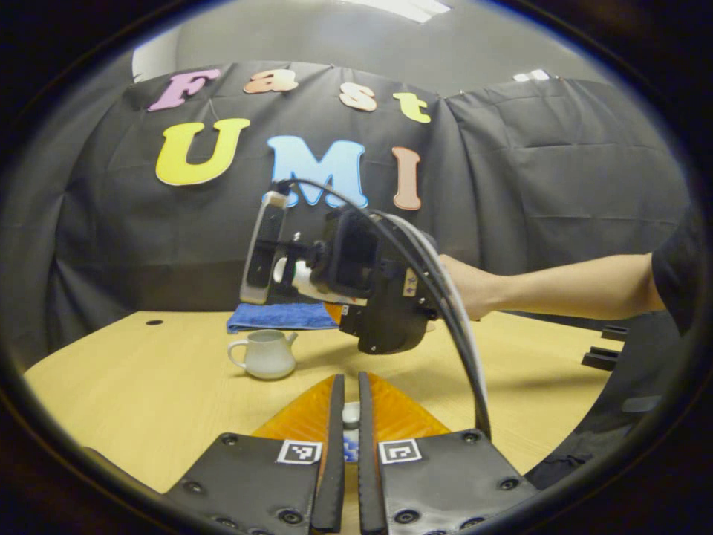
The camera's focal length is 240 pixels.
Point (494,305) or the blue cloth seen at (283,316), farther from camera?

blue cloth seen at (283,316)

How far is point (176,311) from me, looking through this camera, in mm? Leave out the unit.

638

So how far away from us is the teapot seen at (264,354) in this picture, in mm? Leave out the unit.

321

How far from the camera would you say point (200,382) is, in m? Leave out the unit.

0.27

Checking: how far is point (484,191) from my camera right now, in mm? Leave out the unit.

955

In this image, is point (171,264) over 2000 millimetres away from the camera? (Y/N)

N

